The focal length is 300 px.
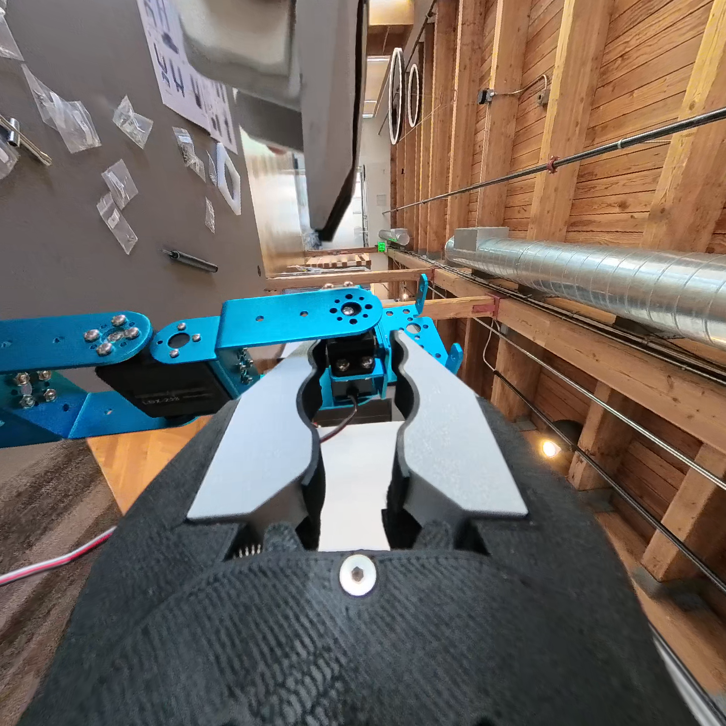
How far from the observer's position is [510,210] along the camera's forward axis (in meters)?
3.750

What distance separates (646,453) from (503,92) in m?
3.861

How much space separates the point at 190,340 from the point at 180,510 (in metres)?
0.076

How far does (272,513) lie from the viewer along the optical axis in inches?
2.57

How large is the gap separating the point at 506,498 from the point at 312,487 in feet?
0.143

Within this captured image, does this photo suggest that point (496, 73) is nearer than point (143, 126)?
No

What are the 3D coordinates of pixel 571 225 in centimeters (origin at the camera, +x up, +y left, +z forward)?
(125.9, -191.1, 279.1)

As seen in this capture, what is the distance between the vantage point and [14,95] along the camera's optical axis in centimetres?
27.5

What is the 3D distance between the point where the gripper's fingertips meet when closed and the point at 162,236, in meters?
0.498

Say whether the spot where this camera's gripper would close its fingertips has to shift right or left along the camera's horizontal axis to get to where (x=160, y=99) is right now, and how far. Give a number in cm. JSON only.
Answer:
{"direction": "left", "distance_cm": 33.8}

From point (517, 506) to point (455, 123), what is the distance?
580.7 centimetres

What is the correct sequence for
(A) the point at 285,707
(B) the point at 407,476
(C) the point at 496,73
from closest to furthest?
(A) the point at 285,707, (B) the point at 407,476, (C) the point at 496,73

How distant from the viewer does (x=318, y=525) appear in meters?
0.537

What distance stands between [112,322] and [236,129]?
107.4cm

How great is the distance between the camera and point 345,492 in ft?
9.162

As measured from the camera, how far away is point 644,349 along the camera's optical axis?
1718 millimetres

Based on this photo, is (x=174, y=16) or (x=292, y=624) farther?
(x=174, y=16)

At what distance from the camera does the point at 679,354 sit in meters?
1.571

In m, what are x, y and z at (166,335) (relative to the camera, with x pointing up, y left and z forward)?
(0.011, 0.079, 0.122)

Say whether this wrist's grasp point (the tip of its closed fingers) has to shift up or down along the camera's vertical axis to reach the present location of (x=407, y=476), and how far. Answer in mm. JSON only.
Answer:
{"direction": "down", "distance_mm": 40}

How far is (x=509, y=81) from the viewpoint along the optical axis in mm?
3344

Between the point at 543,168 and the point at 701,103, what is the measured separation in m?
0.859

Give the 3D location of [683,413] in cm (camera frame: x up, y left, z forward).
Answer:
(-23.4, -148.8, 141.2)

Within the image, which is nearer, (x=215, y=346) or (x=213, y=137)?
(x=215, y=346)

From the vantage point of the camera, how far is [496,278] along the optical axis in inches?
149.08

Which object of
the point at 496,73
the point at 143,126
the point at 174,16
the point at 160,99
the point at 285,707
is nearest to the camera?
the point at 285,707

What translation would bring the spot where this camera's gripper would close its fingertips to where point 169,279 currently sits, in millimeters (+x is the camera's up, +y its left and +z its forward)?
(124, 315, 347)
